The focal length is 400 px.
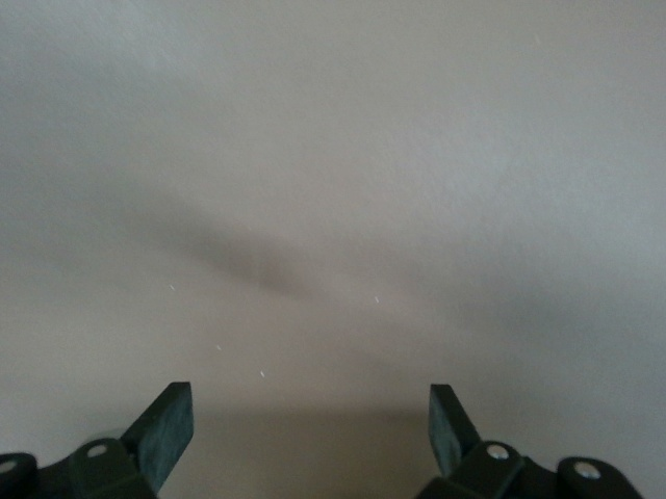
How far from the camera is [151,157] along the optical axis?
9.42 inches

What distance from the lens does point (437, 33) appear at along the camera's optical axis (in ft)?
0.767

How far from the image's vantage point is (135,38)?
0.223m

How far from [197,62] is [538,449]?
14.57 inches

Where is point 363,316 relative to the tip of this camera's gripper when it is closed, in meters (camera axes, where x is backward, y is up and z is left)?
(-0.112, 0.019, -0.029)

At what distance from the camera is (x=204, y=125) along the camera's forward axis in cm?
23.7

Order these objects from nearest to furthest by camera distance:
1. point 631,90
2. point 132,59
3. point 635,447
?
point 132,59 → point 631,90 → point 635,447

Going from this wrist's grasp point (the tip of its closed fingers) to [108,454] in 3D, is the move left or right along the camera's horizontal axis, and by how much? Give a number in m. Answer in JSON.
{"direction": "left", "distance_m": 0.048}

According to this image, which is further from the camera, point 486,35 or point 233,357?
point 233,357

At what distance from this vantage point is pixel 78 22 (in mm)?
218

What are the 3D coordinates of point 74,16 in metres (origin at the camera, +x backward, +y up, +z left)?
(-0.218, 0.129, 0.142)

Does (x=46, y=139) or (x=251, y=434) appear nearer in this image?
(x=46, y=139)

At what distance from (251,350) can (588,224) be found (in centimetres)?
24.6

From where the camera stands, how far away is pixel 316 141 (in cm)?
24.5

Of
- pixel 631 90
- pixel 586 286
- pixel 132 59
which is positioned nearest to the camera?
pixel 132 59

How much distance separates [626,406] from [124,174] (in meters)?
0.401

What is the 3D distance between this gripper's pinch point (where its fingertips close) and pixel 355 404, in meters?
0.142

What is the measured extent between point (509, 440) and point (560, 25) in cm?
29.3

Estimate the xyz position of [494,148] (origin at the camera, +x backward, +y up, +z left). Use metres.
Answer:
(-0.254, 0.067, -0.100)

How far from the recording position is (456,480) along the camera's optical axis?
0.289ft

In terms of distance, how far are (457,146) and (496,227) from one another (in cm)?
6.1

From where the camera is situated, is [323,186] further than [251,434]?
No

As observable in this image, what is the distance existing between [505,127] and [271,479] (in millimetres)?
302

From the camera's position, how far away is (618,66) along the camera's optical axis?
0.246 metres

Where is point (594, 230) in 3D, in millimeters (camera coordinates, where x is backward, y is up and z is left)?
(-273, 16, -177)

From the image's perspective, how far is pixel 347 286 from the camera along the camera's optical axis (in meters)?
0.270

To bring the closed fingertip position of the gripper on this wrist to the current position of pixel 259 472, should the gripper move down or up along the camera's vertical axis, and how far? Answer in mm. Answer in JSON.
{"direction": "down", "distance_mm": 104}
